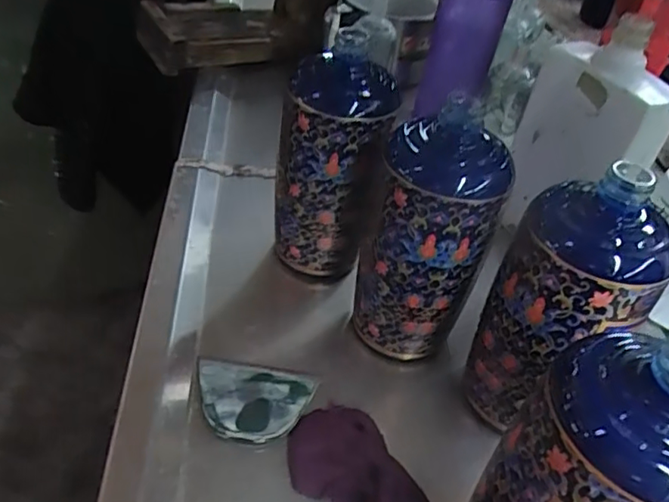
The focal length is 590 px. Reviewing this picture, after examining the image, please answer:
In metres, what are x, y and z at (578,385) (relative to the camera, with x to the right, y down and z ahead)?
(0.101, 0.056, 0.246)

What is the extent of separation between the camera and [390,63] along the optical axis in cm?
68.3

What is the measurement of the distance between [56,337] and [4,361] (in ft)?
0.37

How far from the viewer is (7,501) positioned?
0.91 metres

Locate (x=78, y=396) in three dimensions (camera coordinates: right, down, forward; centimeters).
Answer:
(-45.3, 25.7, 104.7)

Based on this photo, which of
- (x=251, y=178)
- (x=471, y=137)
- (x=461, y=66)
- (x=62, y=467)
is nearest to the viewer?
(x=471, y=137)

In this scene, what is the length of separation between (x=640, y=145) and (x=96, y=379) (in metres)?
0.97

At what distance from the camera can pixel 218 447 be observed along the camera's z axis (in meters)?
0.37

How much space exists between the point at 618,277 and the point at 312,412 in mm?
207

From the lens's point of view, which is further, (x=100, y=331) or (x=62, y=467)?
(x=100, y=331)

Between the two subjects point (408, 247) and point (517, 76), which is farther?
point (517, 76)

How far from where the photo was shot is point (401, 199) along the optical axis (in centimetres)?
35.3

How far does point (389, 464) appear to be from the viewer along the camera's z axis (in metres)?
0.35

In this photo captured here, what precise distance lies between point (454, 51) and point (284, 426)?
453 millimetres

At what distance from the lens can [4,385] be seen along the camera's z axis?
1055 millimetres

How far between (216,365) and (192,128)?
1.188 ft

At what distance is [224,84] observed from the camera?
0.73 metres

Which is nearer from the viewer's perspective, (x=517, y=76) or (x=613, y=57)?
(x=613, y=57)

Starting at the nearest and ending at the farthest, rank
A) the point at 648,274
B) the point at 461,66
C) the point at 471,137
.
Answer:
the point at 648,274 → the point at 471,137 → the point at 461,66

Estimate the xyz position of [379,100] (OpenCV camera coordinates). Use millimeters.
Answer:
(31, -104, 410)

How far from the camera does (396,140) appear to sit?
0.37 metres

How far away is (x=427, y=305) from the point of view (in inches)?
15.33

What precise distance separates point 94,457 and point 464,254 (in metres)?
0.80
